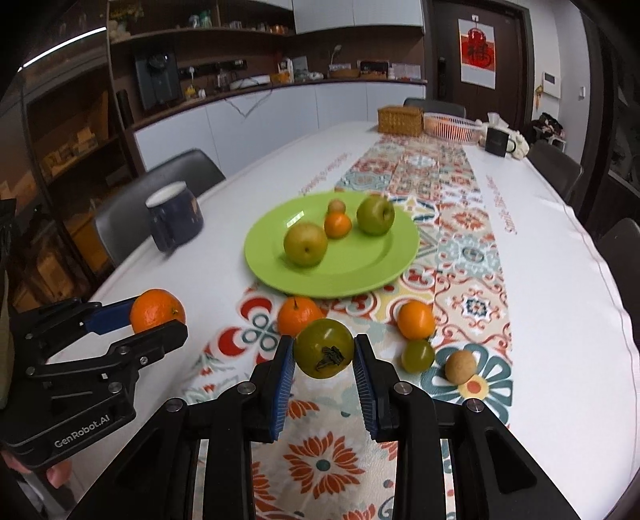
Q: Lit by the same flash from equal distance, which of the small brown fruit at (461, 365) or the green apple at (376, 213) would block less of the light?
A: the small brown fruit
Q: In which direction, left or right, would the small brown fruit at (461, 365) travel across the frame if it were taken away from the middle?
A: right
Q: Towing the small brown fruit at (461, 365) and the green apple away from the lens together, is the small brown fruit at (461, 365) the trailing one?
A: yes
